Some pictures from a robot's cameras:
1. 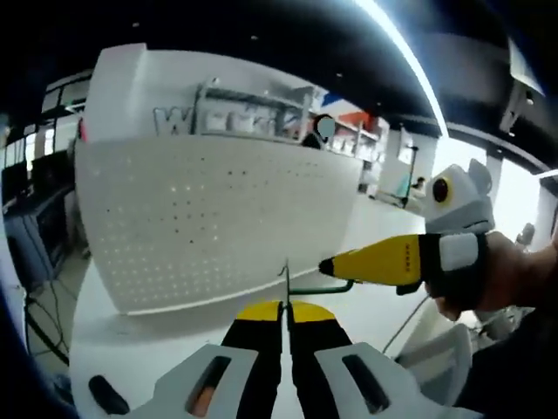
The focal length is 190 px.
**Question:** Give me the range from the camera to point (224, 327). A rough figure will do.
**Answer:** 0.3 m

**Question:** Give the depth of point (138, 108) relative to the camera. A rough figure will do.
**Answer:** 1.6 m

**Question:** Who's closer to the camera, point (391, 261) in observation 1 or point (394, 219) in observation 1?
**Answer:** point (391, 261) in observation 1

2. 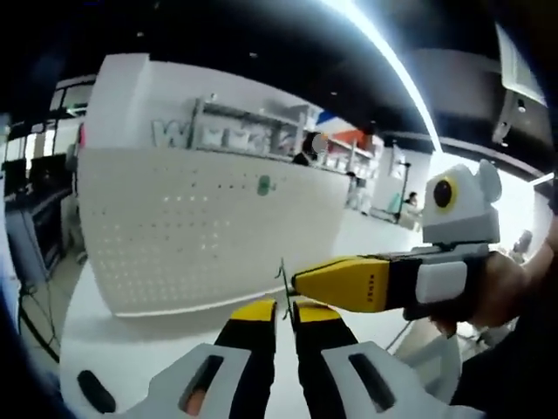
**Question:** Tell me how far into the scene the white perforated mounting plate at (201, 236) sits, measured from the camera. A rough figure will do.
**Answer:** 0.3 m

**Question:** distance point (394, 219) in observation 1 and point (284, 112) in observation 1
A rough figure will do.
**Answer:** 2.5 m

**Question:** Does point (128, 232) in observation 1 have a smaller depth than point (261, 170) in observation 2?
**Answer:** yes

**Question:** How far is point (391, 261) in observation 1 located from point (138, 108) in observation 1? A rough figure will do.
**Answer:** 2.9 m

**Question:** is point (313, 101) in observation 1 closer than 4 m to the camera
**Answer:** yes

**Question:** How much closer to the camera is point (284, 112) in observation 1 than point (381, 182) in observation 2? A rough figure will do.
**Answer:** 2.0 m

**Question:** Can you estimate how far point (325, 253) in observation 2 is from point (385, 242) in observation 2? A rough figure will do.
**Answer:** 0.8 m

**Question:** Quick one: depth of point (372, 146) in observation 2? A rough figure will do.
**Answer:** 4.2 m

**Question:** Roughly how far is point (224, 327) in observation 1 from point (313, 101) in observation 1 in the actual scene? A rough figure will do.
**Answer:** 3.1 m

